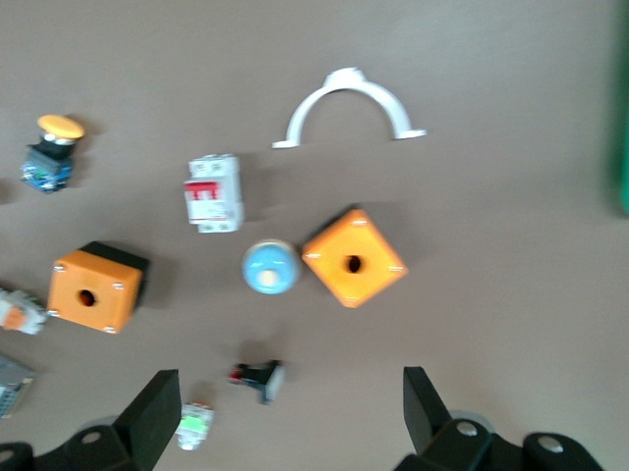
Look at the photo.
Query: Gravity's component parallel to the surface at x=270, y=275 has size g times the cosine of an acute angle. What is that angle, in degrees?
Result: about 88°
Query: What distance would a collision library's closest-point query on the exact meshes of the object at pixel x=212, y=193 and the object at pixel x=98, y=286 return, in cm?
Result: about 10 centimeters
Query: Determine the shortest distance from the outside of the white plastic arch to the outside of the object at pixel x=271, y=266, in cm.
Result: about 11 centimeters
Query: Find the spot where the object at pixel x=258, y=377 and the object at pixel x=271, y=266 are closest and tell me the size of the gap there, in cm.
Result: about 12 centimeters
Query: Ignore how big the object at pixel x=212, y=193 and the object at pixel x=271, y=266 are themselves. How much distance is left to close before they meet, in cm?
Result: about 3 centimeters
